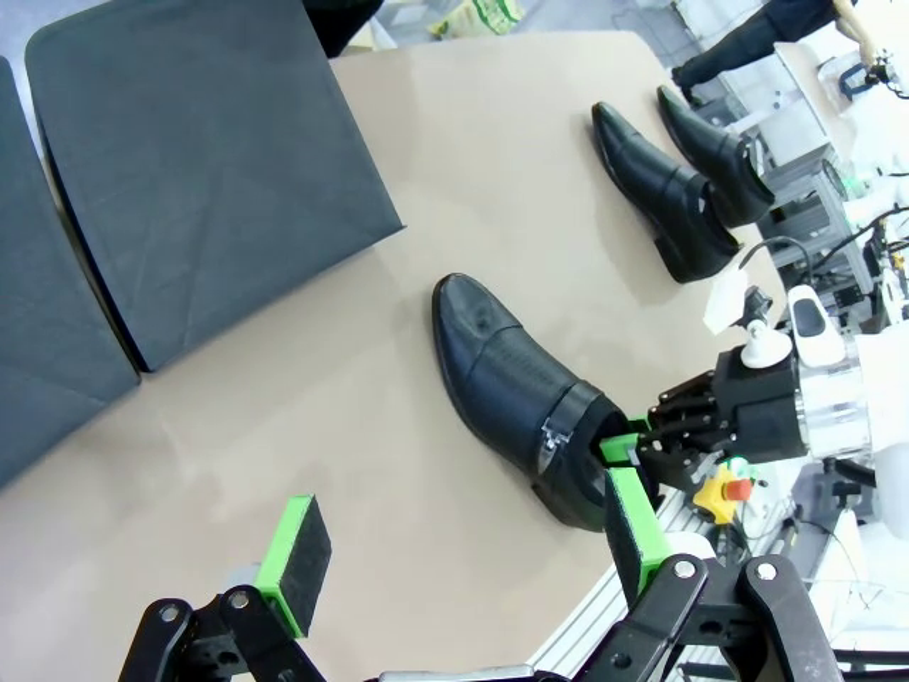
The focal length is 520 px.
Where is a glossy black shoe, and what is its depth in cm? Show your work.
Position in the image: (516, 397)
Opposite edges: (485, 441), (561, 365)
Span in pixels = √((561 − 485)² + (441 − 365)²) = 107 px
True span ≈ 9.1 cm
Distance = focal length × true span ÷ span in pixels = 520 × 9.1 ÷ 107 = 44.2 cm
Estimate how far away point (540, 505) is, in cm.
46.8
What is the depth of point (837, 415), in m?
0.29
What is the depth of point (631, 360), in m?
0.57
